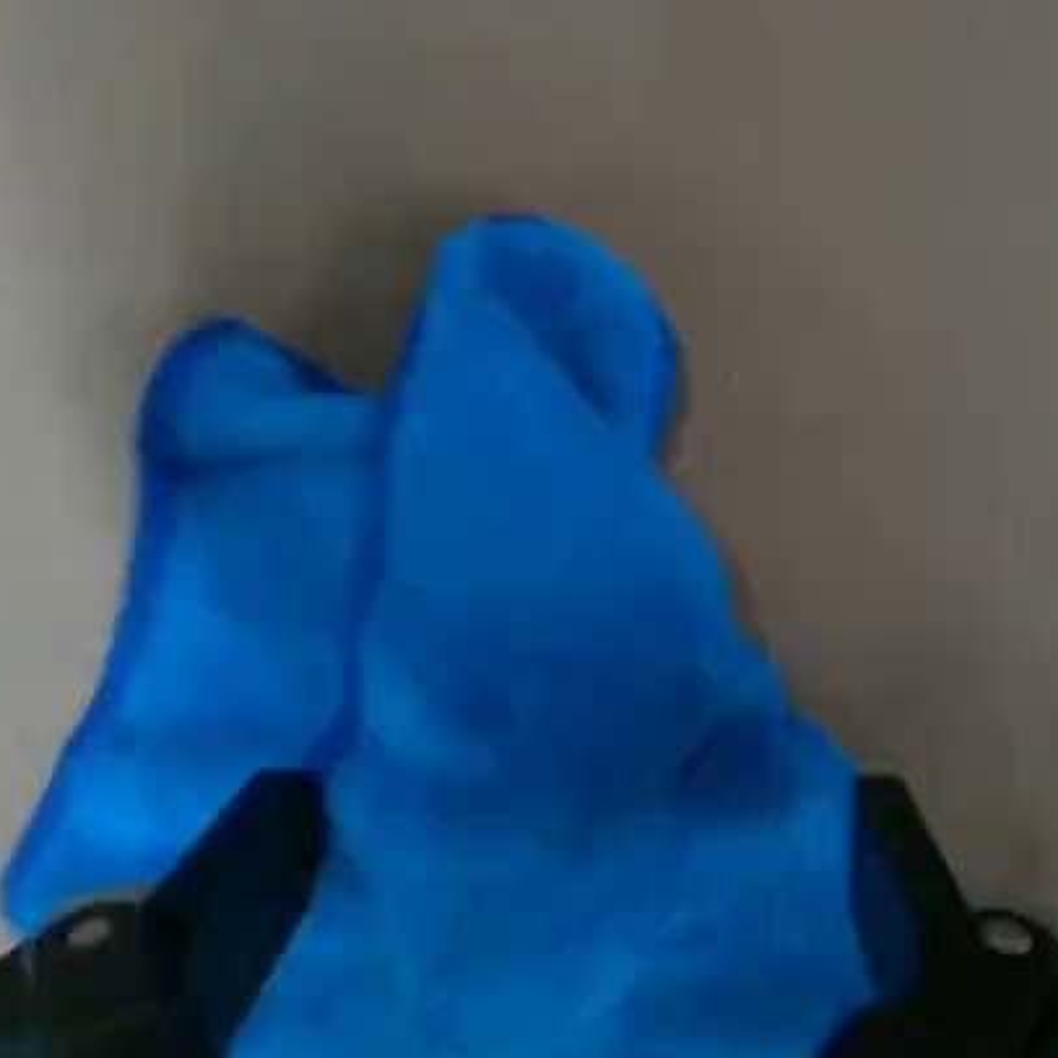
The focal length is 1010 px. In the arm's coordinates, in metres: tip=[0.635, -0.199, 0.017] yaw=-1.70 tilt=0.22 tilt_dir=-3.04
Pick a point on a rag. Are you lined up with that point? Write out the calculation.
Rag: pixel (508, 690)
Spot straight below the gripper: (585, 796)
Offset right in the image ≈ -0.010 m
Offset up in the image ≈ 0.023 m
Image right, in the arm's axes = (cos(yaw), sin(yaw)) = (cos(-1.70), sin(-1.70)) = (-0.129, -0.992)
Image up, in the arm's axes = (-sin(yaw), cos(yaw)) = (0.992, -0.129)
Move = offset right · image right + offset up · image up = -0.010 · (-0.129, -0.992) + 0.023 · (0.992, -0.129) = (0.024, 0.007) m
Target = tip + move = (0.635, -0.199) + (0.024, 0.007) = (0.659, -0.192) m
Length of the move = √(0.024² + 0.007²) = 0.025 m
Lined up (within 0.02 m)? 0.025 ≥ 0.02, so no
